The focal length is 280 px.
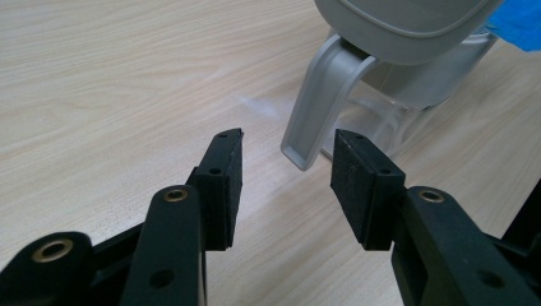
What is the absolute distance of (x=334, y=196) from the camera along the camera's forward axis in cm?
18.1

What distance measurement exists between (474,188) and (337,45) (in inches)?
6.34

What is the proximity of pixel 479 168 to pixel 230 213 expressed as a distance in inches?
8.67

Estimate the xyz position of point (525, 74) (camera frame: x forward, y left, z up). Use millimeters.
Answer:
(321, -297, 92)

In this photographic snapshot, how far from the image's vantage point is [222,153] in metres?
0.092

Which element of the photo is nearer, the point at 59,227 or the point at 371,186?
the point at 371,186

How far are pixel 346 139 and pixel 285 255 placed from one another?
8.3cm

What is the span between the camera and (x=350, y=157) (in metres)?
0.095

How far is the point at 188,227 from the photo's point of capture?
0.063 metres

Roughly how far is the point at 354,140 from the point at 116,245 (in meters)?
0.080

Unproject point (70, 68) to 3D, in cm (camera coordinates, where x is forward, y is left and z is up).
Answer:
(21.9, 15.9, 6.8)

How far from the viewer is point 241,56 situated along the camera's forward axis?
0.857ft

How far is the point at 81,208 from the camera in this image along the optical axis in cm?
15.3

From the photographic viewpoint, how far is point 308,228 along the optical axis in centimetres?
16.5

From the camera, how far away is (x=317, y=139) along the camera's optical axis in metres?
0.145

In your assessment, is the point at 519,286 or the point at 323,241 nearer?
the point at 519,286

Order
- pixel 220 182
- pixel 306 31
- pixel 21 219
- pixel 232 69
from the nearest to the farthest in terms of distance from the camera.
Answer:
pixel 220 182, pixel 21 219, pixel 232 69, pixel 306 31

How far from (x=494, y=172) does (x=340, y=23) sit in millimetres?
190

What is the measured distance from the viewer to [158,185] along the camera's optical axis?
168 mm

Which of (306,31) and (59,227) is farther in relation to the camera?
(306,31)

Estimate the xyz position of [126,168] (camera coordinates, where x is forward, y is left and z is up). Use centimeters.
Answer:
(17.2, 8.9, -1.0)

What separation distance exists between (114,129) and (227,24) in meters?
0.171

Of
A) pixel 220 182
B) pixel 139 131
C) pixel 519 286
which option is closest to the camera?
pixel 519 286
